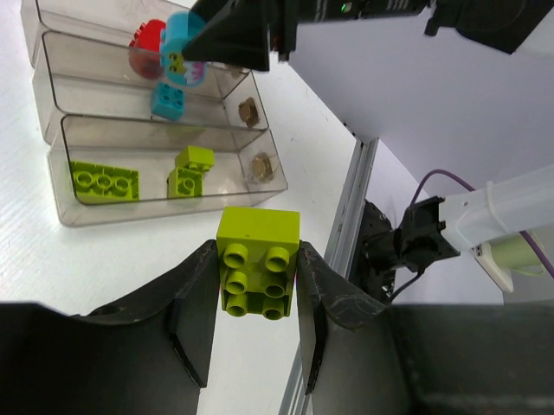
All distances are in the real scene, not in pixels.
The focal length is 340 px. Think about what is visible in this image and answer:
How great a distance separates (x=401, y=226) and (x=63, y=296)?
1.463 feet

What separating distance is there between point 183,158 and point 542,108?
628mm

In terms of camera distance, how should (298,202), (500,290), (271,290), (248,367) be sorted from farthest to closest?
(500,290)
(298,202)
(248,367)
(271,290)

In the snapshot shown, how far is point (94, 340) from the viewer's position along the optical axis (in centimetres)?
4.5

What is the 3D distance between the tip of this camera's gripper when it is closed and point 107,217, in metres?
0.21

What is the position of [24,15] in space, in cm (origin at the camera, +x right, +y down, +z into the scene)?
(-23.5, -18.6, 32.2)

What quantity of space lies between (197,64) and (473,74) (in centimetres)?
51.1

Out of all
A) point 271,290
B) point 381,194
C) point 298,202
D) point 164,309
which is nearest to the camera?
point 164,309

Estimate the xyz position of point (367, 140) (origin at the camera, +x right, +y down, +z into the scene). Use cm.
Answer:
(21.3, -15.4, 74.5)

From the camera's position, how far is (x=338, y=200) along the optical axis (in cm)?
57.8

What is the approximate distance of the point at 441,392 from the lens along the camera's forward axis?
2.9 centimetres

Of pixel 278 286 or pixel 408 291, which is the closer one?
pixel 278 286

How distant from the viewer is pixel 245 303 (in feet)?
0.48

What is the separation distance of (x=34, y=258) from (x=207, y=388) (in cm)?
19.8

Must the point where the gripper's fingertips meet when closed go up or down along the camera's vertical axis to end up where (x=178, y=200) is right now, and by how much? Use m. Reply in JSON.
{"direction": "up", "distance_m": 0.027}

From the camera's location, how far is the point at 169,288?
0.09 meters

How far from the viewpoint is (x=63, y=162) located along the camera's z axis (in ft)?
0.88

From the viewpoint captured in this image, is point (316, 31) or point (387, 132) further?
point (387, 132)

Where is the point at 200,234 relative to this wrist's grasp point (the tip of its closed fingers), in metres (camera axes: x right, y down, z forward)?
(-0.074, 0.010, 0.235)

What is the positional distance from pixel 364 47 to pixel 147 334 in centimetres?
66.1

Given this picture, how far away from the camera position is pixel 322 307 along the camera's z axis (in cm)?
7.7

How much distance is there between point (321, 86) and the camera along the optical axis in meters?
0.68

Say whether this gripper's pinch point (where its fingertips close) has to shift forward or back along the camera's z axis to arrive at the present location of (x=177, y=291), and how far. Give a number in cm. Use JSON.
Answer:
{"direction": "back", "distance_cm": 6.1}

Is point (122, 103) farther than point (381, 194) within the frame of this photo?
No

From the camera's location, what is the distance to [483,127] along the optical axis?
2.135ft

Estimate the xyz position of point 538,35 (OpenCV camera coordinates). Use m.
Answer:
(0.198, -0.129, 0.248)

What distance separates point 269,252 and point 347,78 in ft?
2.01
